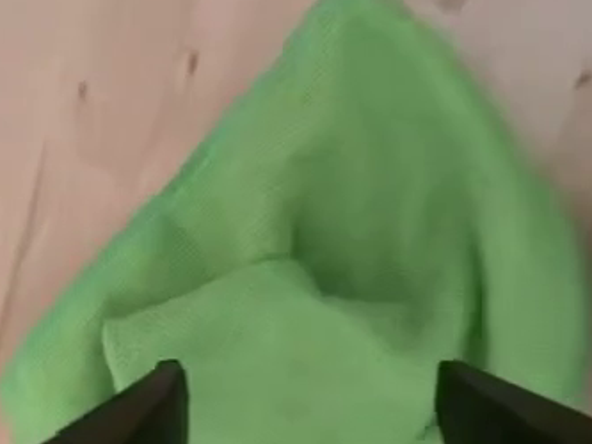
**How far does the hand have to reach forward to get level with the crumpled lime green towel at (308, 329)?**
8.1 centimeters

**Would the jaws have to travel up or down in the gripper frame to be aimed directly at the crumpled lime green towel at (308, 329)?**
down

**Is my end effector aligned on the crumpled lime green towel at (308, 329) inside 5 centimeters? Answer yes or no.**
yes

